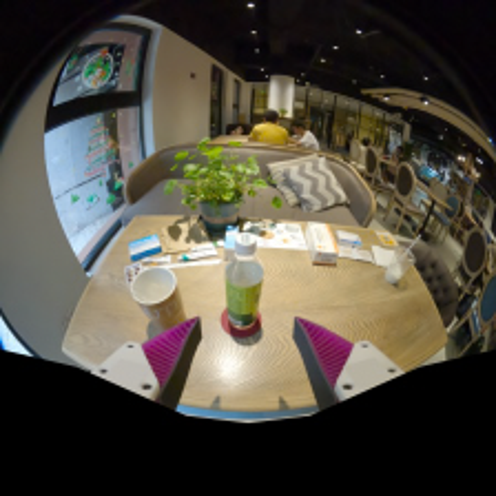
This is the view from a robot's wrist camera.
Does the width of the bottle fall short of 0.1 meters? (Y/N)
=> Y
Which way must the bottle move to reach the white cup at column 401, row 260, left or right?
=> right
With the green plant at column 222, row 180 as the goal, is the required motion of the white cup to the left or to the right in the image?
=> left
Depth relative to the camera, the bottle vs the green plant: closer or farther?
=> closer
